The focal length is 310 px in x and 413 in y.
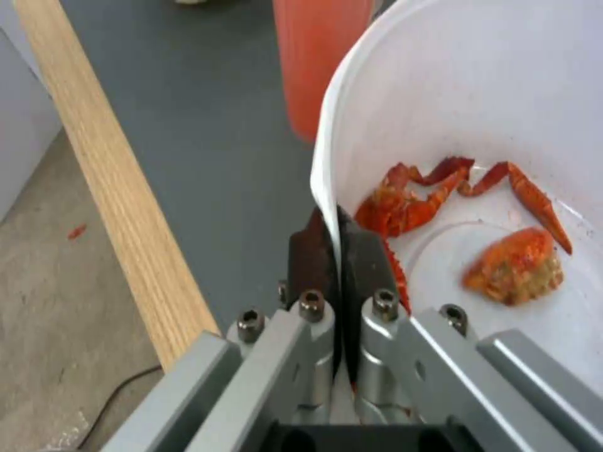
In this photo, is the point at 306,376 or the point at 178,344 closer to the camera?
the point at 306,376

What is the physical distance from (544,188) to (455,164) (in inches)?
2.20

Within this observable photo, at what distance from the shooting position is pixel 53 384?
0.925m

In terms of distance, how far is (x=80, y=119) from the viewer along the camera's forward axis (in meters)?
0.249

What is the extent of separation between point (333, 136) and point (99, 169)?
195mm

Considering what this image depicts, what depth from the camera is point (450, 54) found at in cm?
16.6

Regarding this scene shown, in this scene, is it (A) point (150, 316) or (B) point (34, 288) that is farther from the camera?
(B) point (34, 288)

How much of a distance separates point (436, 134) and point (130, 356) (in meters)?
1.043

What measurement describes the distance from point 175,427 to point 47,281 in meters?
1.302

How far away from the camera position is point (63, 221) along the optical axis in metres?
1.117

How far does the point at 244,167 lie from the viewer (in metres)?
0.226

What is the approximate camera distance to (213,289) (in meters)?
0.197

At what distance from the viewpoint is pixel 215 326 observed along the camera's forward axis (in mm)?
188

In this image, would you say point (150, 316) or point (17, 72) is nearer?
point (150, 316)

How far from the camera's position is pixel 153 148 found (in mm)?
235

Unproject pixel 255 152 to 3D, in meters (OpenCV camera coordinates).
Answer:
(-0.035, -0.040, 0.230)

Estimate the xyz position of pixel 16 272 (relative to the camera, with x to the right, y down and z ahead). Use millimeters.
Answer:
(-1000, 128, 1055)

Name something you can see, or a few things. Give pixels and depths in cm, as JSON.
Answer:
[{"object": "red drink cup", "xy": [318, 57], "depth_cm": 17.6}, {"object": "wide white bowl", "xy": [478, 82], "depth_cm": 17.5}]
